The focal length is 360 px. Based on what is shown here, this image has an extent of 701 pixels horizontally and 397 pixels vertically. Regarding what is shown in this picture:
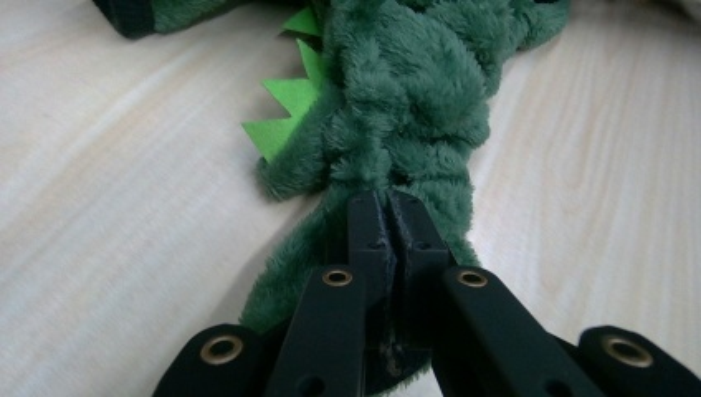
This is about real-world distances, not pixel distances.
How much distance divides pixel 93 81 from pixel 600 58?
24.6 cm

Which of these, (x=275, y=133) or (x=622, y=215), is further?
(x=622, y=215)

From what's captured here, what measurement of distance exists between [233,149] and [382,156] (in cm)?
5.4

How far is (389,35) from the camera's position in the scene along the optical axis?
4.12 inches

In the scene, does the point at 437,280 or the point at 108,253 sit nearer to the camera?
the point at 437,280

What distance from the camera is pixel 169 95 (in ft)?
0.408

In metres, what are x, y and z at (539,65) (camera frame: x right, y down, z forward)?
(0.098, -0.069, 0.185)

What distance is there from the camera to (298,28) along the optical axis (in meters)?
0.148

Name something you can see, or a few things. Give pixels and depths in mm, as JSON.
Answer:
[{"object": "fur", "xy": [397, 100], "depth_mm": 100}]

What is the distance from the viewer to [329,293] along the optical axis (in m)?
0.064

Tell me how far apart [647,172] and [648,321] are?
0.075m

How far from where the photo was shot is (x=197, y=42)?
0.450 feet

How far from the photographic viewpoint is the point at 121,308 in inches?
3.71

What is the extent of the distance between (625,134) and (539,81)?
0.051m

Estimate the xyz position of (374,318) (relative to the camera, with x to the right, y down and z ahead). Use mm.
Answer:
(5, 25, 76)

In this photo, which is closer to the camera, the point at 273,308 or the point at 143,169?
the point at 273,308

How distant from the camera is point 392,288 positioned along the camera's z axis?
0.257ft

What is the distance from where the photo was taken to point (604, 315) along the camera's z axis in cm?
13.0
